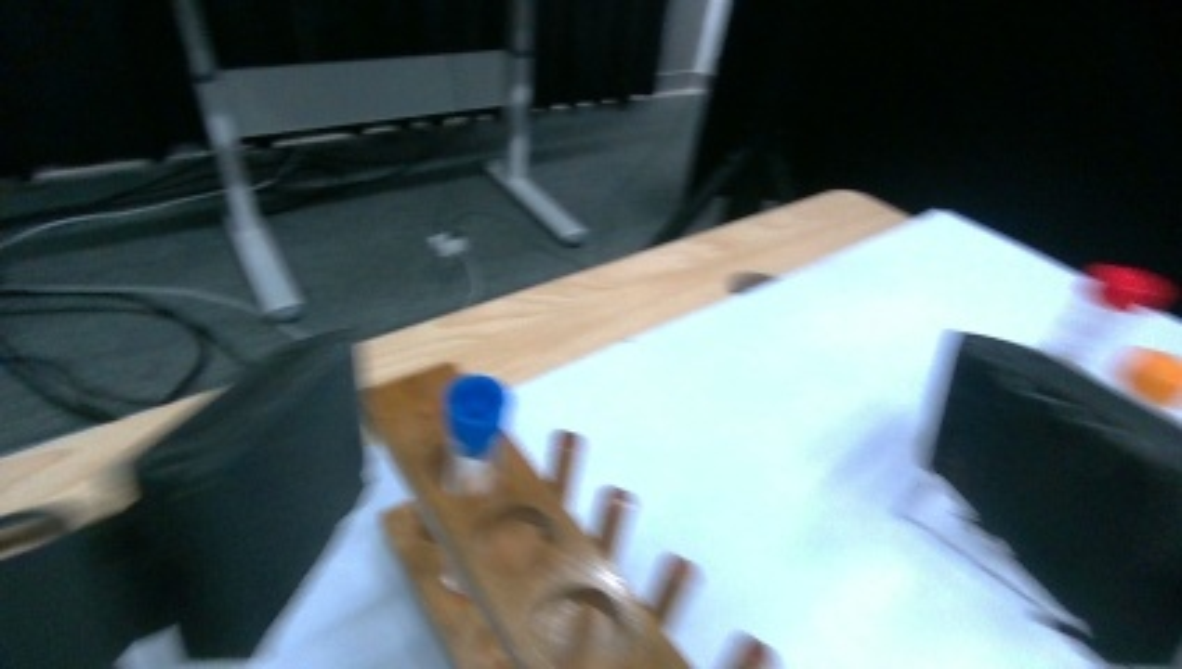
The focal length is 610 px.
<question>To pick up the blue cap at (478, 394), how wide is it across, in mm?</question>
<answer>Probably around 13 millimeters.</answer>
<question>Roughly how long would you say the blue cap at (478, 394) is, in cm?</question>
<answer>2.0 centimeters.</answer>
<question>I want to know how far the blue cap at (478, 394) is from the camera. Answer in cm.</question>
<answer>Approximately 15.9 centimeters.</answer>
